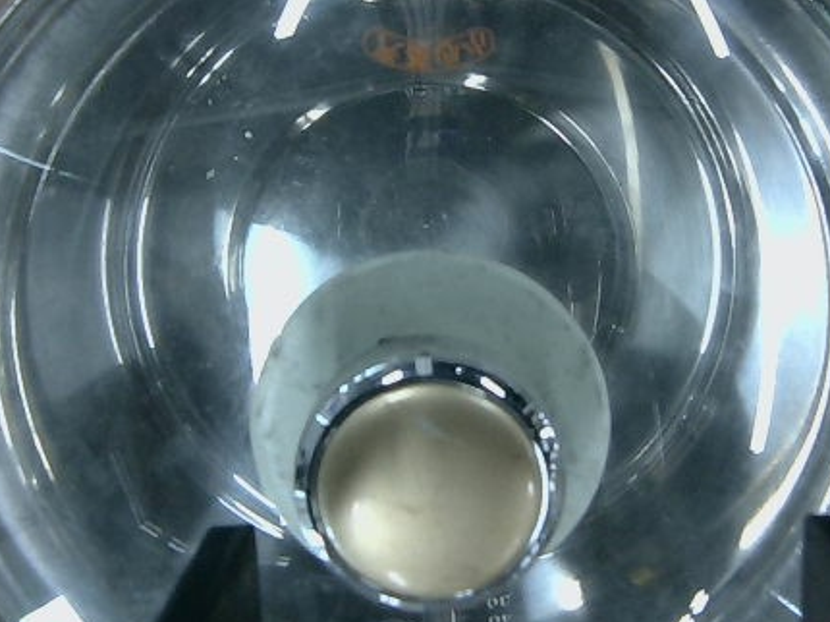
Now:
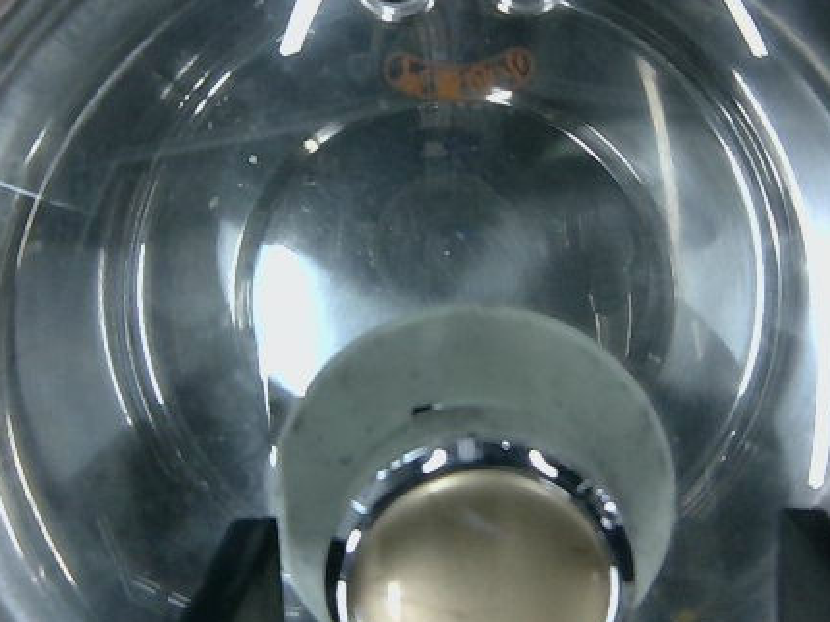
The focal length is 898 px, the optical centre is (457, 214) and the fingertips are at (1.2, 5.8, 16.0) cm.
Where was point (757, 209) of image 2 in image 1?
[715, 194]
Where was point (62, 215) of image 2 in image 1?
[70, 183]
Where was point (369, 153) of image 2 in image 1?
[356, 132]
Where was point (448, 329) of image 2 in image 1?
[412, 270]
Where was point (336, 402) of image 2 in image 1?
[311, 333]
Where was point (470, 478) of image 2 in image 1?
[424, 390]
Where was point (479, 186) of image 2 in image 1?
[458, 167]
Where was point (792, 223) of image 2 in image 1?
[746, 207]
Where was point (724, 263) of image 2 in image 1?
[684, 243]
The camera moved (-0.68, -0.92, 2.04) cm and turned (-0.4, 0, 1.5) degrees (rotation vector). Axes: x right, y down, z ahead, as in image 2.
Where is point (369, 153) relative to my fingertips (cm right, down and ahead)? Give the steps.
Match in image 1: (356, 132)
Lens distortion: small
Corrected for the turn = (356, 132) rotated by (0.4, 0, -1.5) degrees = (354, 128)
Shift in y = 128 - 153 = -25 px
Pixels from centre = 128 - 214 = -86 px
Depth = (focal length * move down - pixels from centre * move ahead) / shift = (898 * (-0.92) - (-86) * 2.04) / (-25) = (-826.16 - (-175.44)) / (-25) = -650.72 / (-25) = 26.0 cm
Right of the camera = (x - centre x) * depth / focal length = (369 - 457) * 26.0 / 898 = -2.5 cm
Down from the camera = (y - centre y) * depth / focal length = (153 - 214) * 26.0 / 898 = -1.8 cm
From the fingertips = (right, down, depth) - fingertips = (-2.5, -1.8, 26.0) - (1.2, 5.8, 16.0) = (-3.7, -7.6, 10.0) cm
If I closed now, would that point be between the fingertips? no
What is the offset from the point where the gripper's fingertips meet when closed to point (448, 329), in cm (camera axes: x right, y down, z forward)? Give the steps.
Match in image 1: (412, 270)
Lens distortion: small
Corrected for the turn = (412, 270) rotated by (0.4, 0, -1.5) degrees = (413, 265)
Shift in y = 265 - 329 = -64 px
Pixels from centre = 265 - 214 = 51 px
Depth = (focal length * move down - pixels from centre * move ahead) / shift = (898 * (-0.92) - 51 * 2.04) / (-64) = (-826.16 - 104.04) / (-64) = -930.2 / (-64) = 14.5 cm
Right of the camera = (x - centre x) * depth / focal length = (448 - 457) * 14.5 / 898 = -0.1 cm
Down from the camera = (y - centre y) * depth / focal length = (329 - 214) * 14.5 / 898 = 1.9 cm
From the fingertips = (right, down, depth) - fingertips = (-0.1, 1.9, 14.5) - (1.2, 5.8, 16.0) = (-1.3, -3.9, -1.5) cm
If I closed now, would that point be between the fingertips? no
